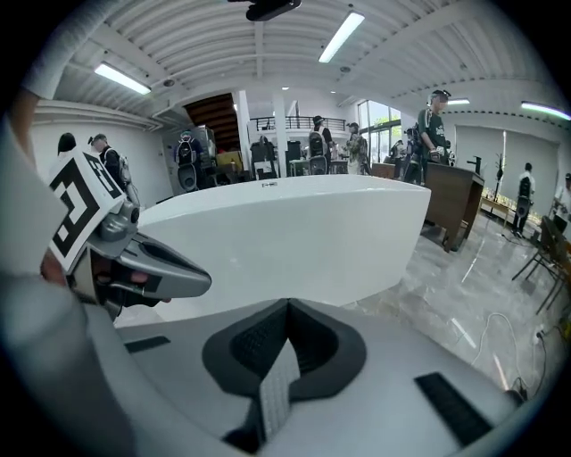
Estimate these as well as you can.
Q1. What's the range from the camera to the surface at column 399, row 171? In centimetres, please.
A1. 281.6 cm

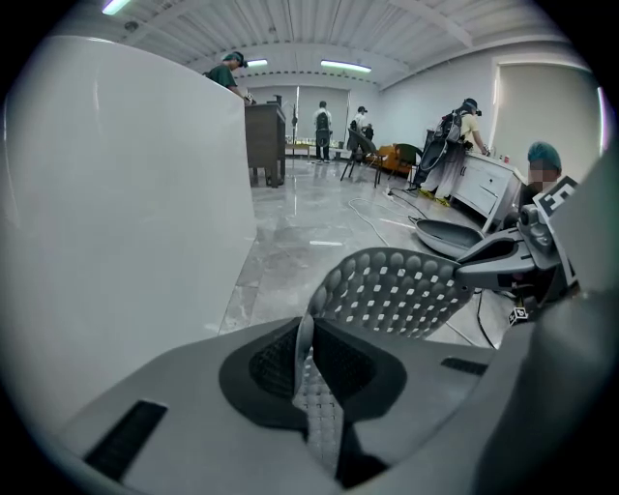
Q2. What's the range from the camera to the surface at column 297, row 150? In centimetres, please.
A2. 430.5 cm

